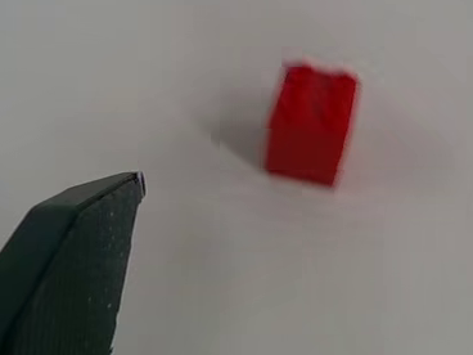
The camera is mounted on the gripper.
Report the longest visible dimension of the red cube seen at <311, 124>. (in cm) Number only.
4.4
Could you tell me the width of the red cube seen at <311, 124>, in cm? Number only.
2.9
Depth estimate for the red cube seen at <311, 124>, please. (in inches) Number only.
7.1
